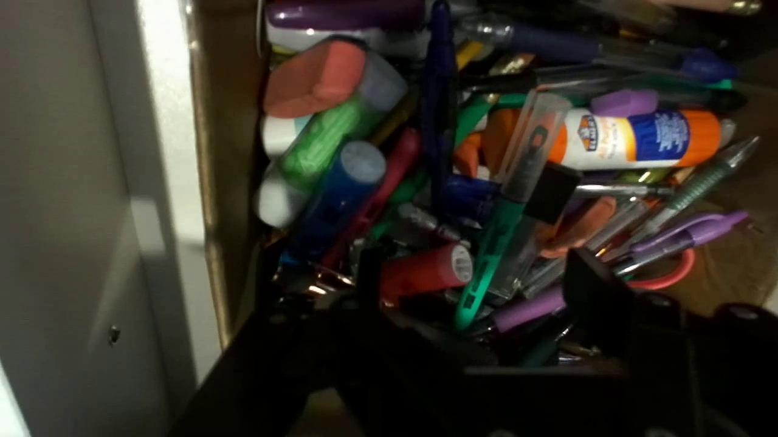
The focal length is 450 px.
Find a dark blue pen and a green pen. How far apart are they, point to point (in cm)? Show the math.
Dark blue pen: pixel (439, 81), depth ≈ 14.8 cm
Green pen: pixel (547, 107), depth ≈ 15.0 cm
Difference in the image plane ≈ 3.7 cm
Depth difference = 15.0 - 14.8 = 0.2 cm
Total distance = √(difference in the image plane² + depth difference²) = √(3.7² + 0.2²) = 3.7 cm
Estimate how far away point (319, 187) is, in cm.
16.2
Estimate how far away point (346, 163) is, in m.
0.147
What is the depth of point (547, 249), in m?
0.193
